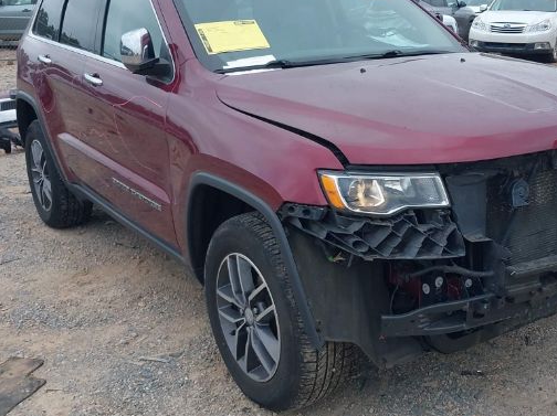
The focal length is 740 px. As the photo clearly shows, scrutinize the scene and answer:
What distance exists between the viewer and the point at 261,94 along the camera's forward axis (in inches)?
121

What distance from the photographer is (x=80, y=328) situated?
13.6ft

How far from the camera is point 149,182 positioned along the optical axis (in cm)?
383

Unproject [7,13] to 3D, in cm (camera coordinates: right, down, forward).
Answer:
(-628, -453, 1775)

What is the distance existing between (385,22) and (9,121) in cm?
581

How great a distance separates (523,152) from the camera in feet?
8.76

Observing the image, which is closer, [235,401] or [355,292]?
[355,292]

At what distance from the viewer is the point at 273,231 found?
285cm

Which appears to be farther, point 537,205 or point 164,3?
point 164,3

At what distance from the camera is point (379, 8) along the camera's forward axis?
4222 millimetres

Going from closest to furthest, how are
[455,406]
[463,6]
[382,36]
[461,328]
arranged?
[461,328]
[455,406]
[382,36]
[463,6]

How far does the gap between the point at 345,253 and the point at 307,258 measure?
0.48 ft

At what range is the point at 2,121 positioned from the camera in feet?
28.4

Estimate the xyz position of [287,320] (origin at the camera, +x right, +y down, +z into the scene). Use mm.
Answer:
(38, 431, 2839)

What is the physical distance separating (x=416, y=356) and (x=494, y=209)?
65 centimetres

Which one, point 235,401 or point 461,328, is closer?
point 461,328

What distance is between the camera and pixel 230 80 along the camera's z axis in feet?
10.8

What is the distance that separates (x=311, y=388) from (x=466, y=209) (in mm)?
953

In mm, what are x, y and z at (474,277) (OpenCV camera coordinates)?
(724, 257, 2682)

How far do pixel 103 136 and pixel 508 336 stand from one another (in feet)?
8.17

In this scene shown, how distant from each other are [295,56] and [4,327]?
2.21m

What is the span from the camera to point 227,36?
11.7ft

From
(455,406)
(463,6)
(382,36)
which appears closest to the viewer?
(455,406)
